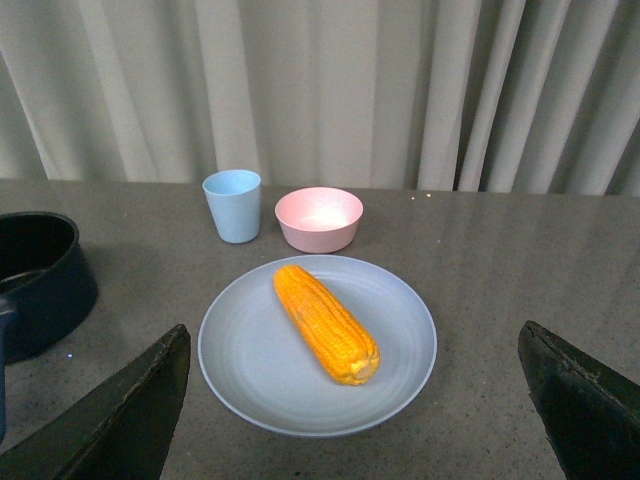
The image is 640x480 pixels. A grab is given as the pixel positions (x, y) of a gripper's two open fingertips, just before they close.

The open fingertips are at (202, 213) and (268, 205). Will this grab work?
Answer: Yes

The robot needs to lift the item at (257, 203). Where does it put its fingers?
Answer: [[202, 215], [267, 207]]

